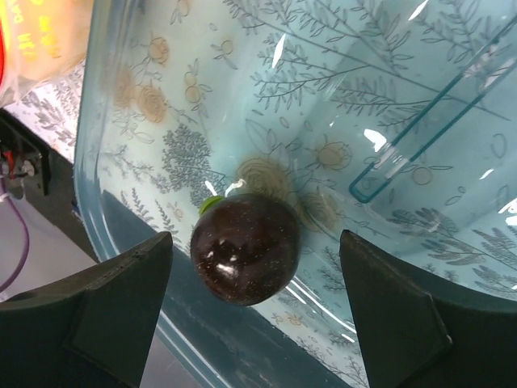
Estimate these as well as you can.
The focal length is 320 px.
Q: Left/right offset of the dark plum with respect to the end effector (mm)?
A: left 6 millimetres
Q: Along the line the hand is pointing, how far ahead of the fingertips does the dark plum lie (mm)?
A: roughly 7 millimetres
